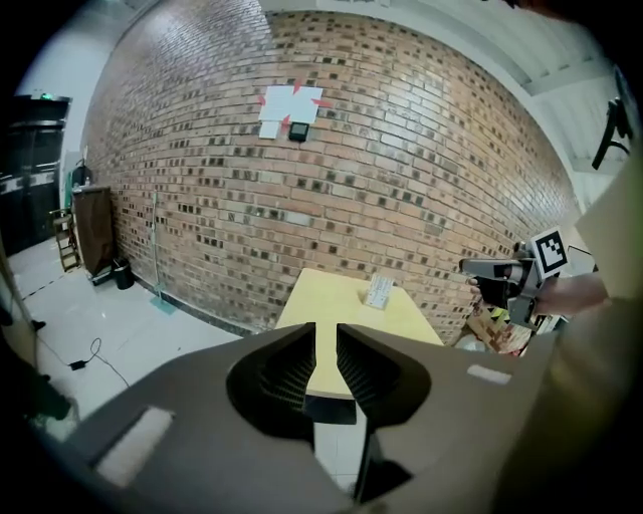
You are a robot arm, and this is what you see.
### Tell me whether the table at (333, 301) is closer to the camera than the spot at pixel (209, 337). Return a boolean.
True

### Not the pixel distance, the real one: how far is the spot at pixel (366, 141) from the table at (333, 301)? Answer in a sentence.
In the real scene, the spot at pixel (366, 141) and the table at (333, 301) are separated by 30 in, point to point.

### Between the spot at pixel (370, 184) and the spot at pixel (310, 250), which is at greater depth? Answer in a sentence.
Of the spot at pixel (370, 184) and the spot at pixel (310, 250), the one with the larger depth is the spot at pixel (310, 250).

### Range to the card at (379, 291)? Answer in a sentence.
From the viewpoint of this photo, the card at (379, 291) is 24 in away.

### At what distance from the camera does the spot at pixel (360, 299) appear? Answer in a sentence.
From the viewpoint of this photo, the spot at pixel (360, 299) is 26 in away.

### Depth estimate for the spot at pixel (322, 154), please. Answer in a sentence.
Measured from the camera, the spot at pixel (322, 154) is 25 in away.

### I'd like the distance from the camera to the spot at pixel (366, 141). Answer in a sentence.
The spot at pixel (366, 141) sits 24 in from the camera.

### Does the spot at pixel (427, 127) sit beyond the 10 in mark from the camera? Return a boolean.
True

